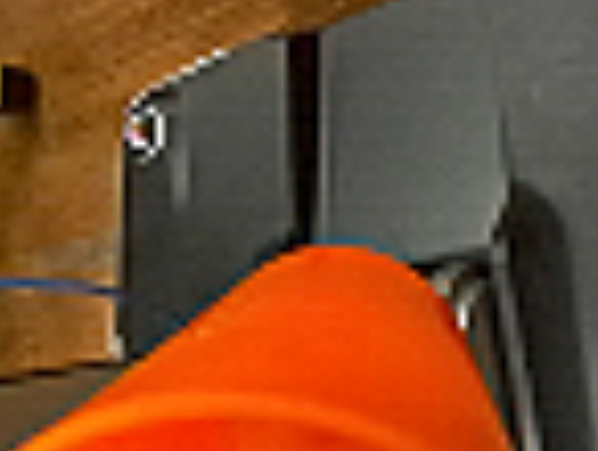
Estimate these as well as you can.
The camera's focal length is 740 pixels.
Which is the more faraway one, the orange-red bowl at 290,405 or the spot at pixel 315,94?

The spot at pixel 315,94 is deeper.

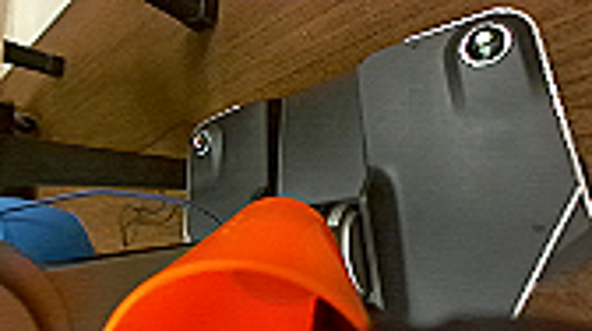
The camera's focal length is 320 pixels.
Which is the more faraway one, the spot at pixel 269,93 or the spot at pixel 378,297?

The spot at pixel 269,93 is deeper.

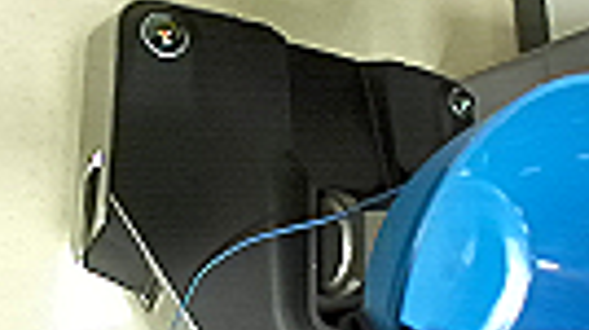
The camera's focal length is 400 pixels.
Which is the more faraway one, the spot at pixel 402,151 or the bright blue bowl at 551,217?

The spot at pixel 402,151 is deeper.

